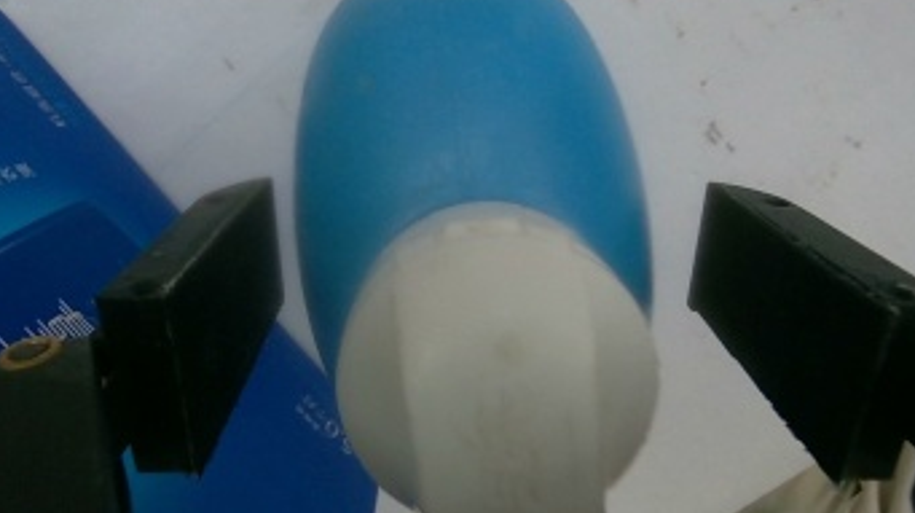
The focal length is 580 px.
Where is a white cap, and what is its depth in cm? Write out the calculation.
Position in the image: (497, 377)
Edges: (339, 361), (656, 361)
Span in the image = 656 - 339 = 317 px
True span ≈ 2.5 cm
Distance from the camera = focal length × true span / span in the image = 580 × 2.5 / 317 = 4.6 cm
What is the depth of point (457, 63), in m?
0.076
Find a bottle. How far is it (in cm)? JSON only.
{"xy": [473, 243], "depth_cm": 5.6}
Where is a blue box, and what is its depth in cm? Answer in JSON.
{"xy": [12, 205], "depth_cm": 16.6}
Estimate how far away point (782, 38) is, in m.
0.230
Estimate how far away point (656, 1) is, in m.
0.227
